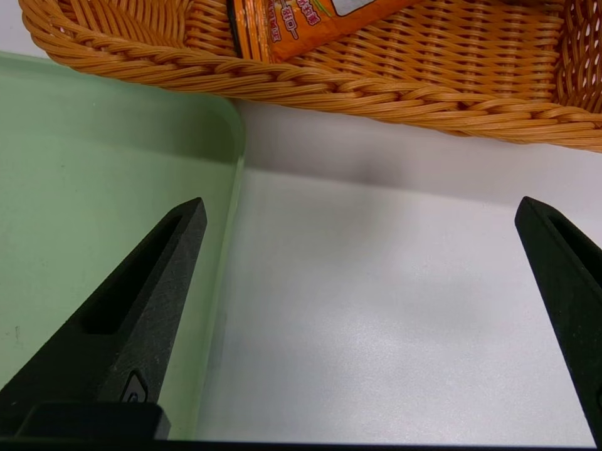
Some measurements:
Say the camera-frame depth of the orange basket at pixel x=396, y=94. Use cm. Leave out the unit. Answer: 15.8
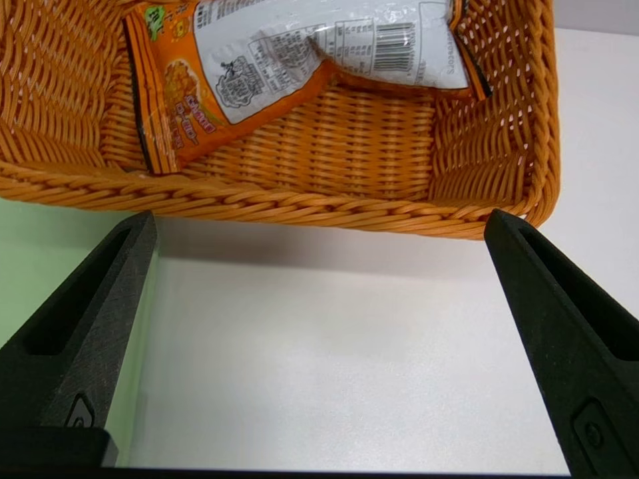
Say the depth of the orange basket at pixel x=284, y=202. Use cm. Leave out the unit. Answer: 20.1
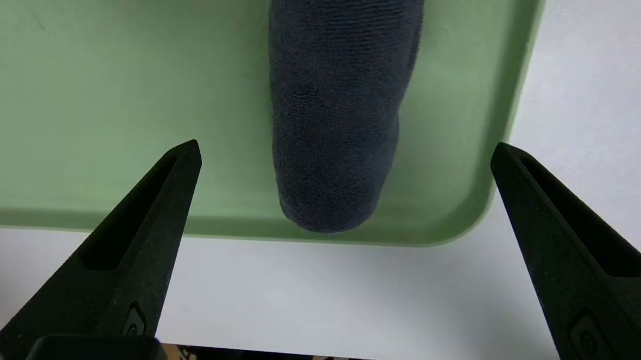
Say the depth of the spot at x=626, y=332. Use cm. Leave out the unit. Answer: 6.5
